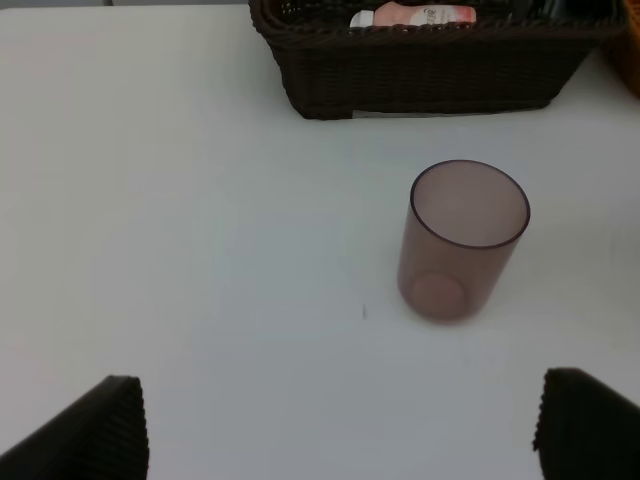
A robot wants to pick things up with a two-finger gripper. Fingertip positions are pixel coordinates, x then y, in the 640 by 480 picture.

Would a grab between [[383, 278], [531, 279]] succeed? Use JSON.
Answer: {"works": false, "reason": "slips"}

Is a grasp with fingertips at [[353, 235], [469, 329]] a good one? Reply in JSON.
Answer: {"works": false, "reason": "slips"}

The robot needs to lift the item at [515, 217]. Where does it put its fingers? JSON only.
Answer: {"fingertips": [[388, 209], [533, 256]]}

